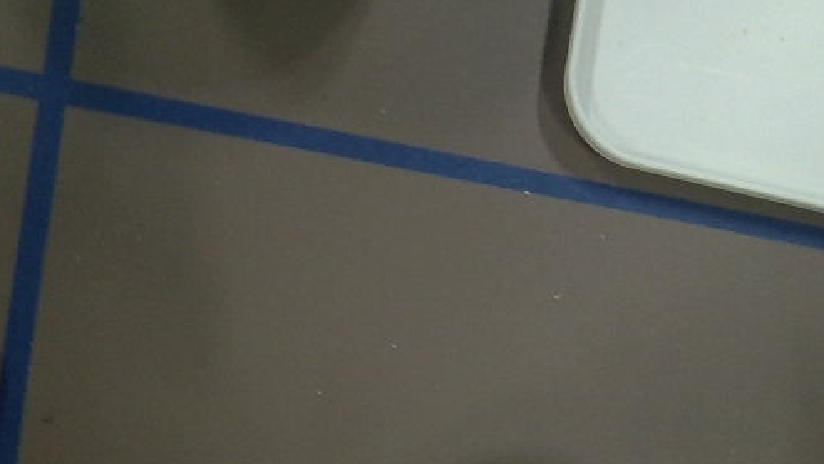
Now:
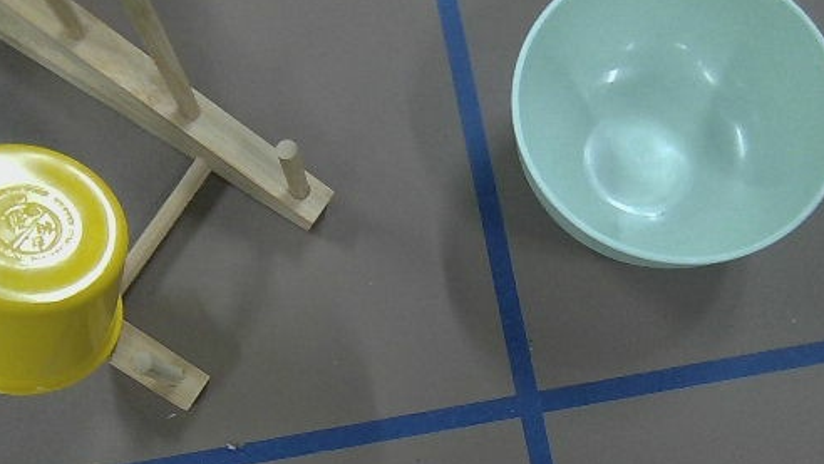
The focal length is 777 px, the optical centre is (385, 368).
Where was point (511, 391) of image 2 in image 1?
[38, 67]
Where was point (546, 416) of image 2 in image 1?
[68, 109]
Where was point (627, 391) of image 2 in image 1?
[173, 117]
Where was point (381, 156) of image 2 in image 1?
out of view
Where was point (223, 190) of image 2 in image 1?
out of view
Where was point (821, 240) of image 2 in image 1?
[445, 37]
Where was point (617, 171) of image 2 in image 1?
out of view
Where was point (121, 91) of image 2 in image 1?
out of view
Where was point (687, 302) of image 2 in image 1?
[277, 46]
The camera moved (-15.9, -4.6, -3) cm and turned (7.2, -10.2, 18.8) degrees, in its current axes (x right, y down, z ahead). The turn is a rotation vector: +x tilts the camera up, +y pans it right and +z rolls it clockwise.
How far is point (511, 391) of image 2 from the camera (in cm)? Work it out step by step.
Same point in image 1: (38, 67)
Lens distortion: small
Without the rotation = (38, 67) rotated by (-7.2, 10.2, -18.8) degrees = (144, 282)
Disparity in x = 144 - 511 = -367 px
Pixels from centre = 144 - 385 = -241 px
Depth = (focal length * move right - pixels from centre * move ahead) / disparity = (777 * (-15.9) - (-241) * (-3)) / (-367) = (-12354.3 - 723) / (-367) = -13077.3 / (-367) = 35.6 cm
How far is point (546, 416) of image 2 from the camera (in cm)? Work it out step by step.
Same point in image 1: (68, 109)
Lens distortion: small
Without the rotation = (68, 109) rotated by (-7.2, 10.2, -18.8) degrees = (179, 308)
Disparity in x = 179 - 546 = -367 px
Pixels from centre = 179 - 385 = -206 px
Depth = (focal length * move right - pixels from centre * move ahead) / disparity = (777 * (-15.9) - (-206) * (-3)) / (-367) = (-12354.3 - 618) / (-367) = -12972.3 / (-367) = 35.3 cm
